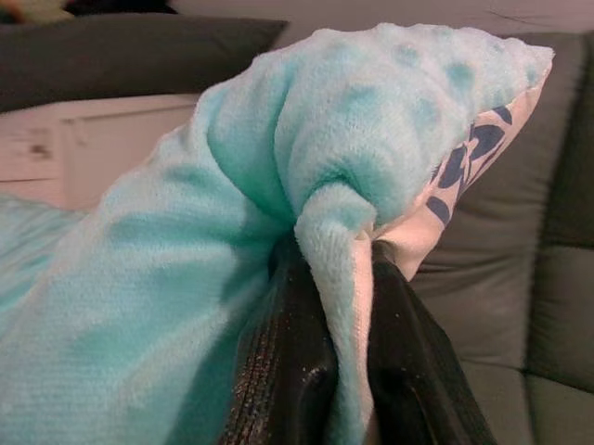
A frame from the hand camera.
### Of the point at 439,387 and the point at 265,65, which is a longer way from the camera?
the point at 265,65

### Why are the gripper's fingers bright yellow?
They aren't yellow; the gripper's fingers are black.

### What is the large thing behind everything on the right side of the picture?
Dark grey padded cushions, like a sofa

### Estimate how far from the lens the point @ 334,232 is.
0.065 meters

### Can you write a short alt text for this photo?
A black gripper pinches a soft turquoise cloth in front of dark grey cushions.

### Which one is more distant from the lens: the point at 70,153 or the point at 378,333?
the point at 70,153

